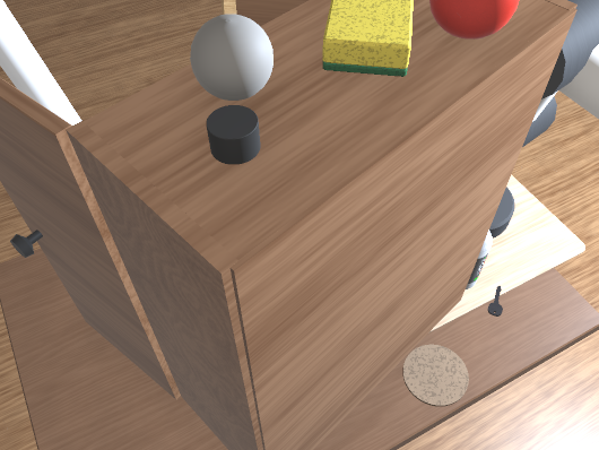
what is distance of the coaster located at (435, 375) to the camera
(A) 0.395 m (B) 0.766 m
(B)
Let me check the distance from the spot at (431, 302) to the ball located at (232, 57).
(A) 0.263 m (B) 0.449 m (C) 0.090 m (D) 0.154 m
(B)
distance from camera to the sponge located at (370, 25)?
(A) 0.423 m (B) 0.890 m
(A)
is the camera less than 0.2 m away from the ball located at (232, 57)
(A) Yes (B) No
(B)
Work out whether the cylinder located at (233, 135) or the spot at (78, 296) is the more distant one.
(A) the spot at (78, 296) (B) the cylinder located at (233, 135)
(A)
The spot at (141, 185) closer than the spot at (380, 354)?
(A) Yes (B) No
(A)
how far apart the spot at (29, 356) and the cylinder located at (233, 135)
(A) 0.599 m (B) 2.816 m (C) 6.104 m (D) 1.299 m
(A)
